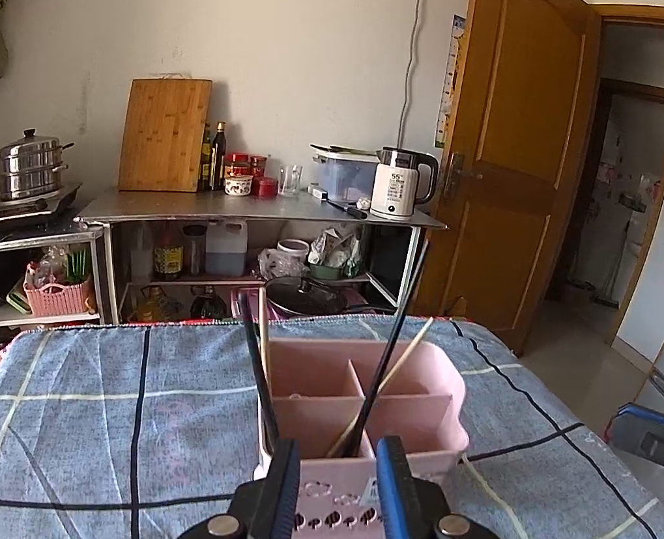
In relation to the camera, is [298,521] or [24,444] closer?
[298,521]

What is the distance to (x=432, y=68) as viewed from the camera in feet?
5.324

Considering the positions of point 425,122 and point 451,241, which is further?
point 425,122

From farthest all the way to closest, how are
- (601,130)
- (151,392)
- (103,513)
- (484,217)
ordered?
(601,130), (484,217), (151,392), (103,513)

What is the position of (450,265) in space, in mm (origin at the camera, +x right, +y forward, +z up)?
(484, 1604, 24)

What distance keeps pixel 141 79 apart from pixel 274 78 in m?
0.509

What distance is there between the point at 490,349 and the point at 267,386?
476mm

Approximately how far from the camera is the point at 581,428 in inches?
17.02

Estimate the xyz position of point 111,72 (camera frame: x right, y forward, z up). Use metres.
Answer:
(-0.816, 1.229, 0.793)

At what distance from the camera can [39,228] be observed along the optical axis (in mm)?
958

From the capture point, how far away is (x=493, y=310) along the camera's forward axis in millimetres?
1796

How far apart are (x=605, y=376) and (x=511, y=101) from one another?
5.704 ft

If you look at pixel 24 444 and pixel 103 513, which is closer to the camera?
pixel 103 513

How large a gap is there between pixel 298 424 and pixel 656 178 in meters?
3.913

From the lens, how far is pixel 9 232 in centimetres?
91.1

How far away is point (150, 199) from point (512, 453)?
4.171ft

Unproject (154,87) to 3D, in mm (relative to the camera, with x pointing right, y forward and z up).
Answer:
(-647, 1287, 708)

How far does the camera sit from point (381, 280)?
1.655 m

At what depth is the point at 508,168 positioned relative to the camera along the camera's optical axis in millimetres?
1509

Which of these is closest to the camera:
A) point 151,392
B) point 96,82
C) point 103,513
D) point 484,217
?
point 103,513

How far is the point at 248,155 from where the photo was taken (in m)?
1.512

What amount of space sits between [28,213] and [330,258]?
3.732ft

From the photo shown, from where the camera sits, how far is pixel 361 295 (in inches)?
66.34
